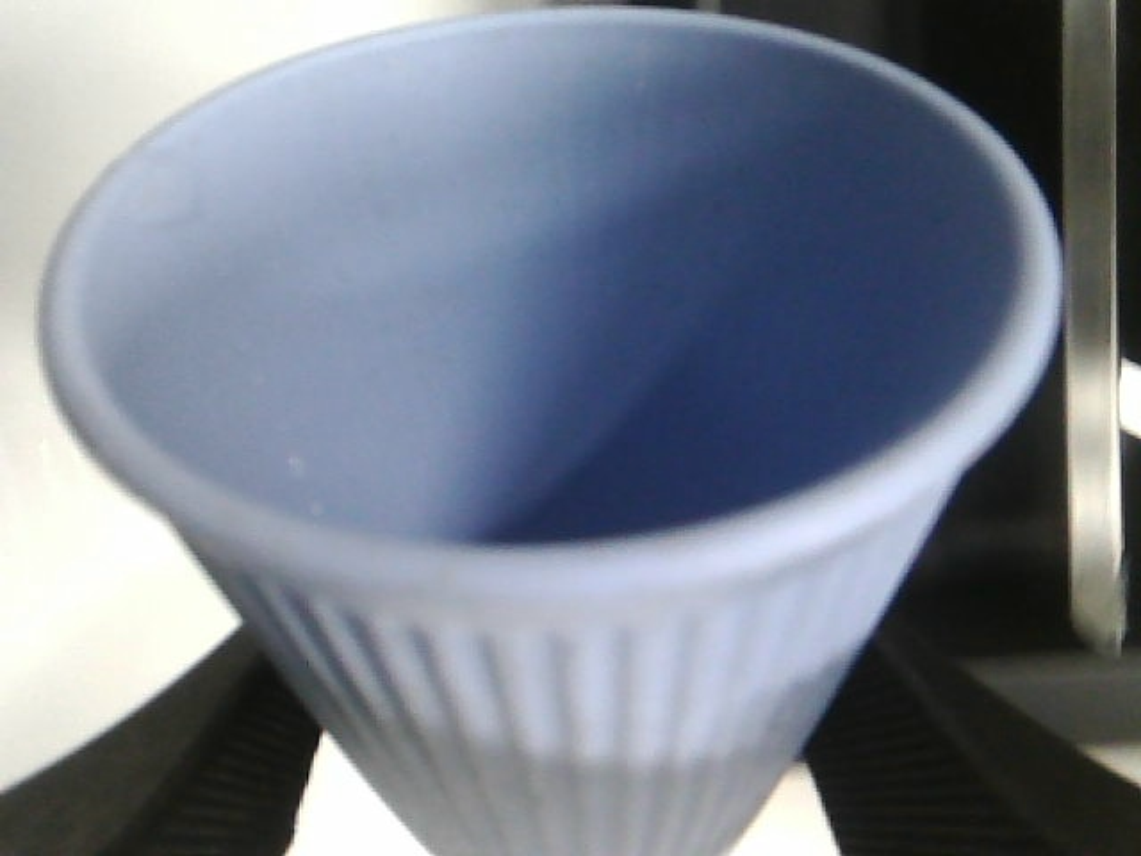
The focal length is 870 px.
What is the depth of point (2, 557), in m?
0.368
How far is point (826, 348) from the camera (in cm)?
10.7
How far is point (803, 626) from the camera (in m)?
0.066
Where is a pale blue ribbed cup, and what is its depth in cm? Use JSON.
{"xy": [560, 361], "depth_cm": 13.4}
